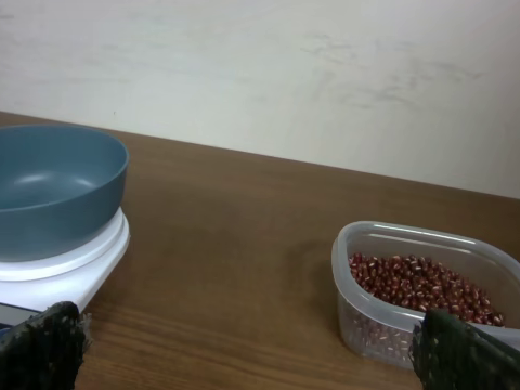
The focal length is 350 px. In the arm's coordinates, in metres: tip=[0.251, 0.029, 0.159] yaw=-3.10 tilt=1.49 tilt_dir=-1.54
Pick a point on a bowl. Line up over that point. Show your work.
Bowl: at (16, 185)
Where the gripper would land: below the picture
Gap right in the picture: about -0.240 m
Gap up in the picture: about 0.256 m
Picture right, in the arm's axes = (cos(yaw), sin(yaw)) = (cos(-3.10), sin(-3.10)) = (-0.999, -0.042)
Picture up, in the arm's axes = (-sin(yaw), cos(yaw)) = (0.042, -0.999)
Move = gap right * picture right + gap up * picture up = -0.240 * (-0.999, -0.042) + 0.256 * (0.042, -0.999) = (0.251, -0.246) m
Goal = tip + move = (0.251, 0.029) + (0.251, -0.246) = (0.502, -0.217) m
Length of the move = sqrt(0.251^2 + (-0.246)^2) = 0.351 m
Already lined up (within 0.02 m)? 0.351 >= 0.02, so no
